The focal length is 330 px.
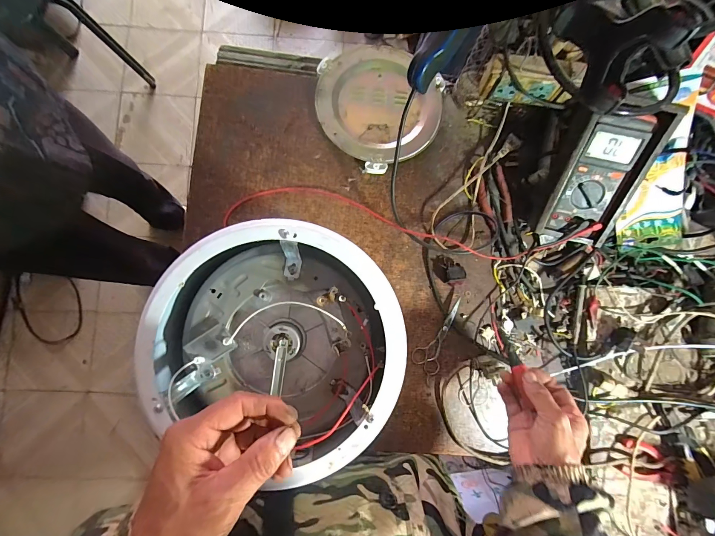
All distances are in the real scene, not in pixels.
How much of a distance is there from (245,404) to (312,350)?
0.14 metres

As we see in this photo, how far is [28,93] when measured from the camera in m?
0.47

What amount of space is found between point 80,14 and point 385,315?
1387 mm

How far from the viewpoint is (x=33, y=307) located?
1.09 meters

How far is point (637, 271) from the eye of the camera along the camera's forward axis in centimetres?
52.3

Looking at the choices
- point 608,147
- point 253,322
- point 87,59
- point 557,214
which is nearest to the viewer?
point 253,322

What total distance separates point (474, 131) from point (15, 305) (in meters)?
1.47

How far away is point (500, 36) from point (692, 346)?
1.774 ft

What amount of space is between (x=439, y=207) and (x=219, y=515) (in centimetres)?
46.5

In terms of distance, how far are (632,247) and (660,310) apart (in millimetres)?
109

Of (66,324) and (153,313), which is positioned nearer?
(153,313)

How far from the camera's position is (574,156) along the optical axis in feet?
1.48

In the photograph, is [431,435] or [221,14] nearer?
[431,435]

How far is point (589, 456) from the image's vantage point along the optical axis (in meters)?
0.50

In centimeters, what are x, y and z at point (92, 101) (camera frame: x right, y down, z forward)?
(-92.5, -58.1, 114.3)

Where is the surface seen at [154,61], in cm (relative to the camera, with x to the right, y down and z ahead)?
(-77.4, -78.7, 124.8)

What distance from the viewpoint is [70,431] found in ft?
3.81

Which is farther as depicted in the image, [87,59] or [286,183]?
[87,59]

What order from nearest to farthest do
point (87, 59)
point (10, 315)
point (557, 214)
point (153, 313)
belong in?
point (153, 313)
point (557, 214)
point (10, 315)
point (87, 59)

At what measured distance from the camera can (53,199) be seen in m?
0.52

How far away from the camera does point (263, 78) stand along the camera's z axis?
52.7 cm

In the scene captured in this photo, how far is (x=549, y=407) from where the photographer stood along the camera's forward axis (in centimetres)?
37.2

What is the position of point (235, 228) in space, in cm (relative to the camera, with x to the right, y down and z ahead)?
(-11.9, -3.8, 31.9)
